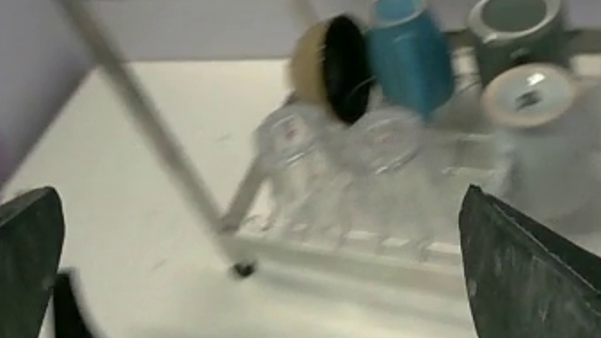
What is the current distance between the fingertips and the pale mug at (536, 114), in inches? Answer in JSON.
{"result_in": 16.2}

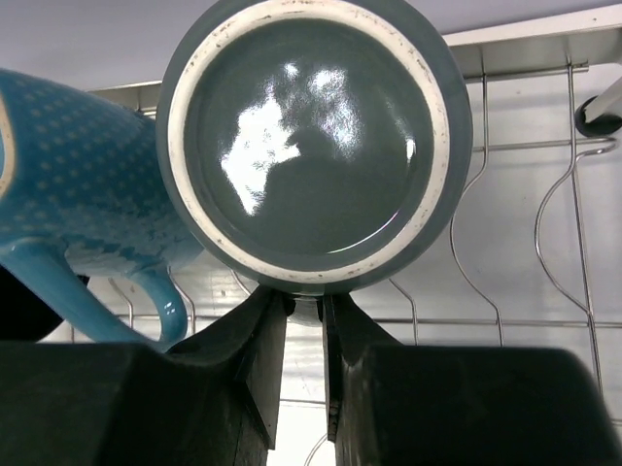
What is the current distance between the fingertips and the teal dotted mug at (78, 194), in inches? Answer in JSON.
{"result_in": 3.3}

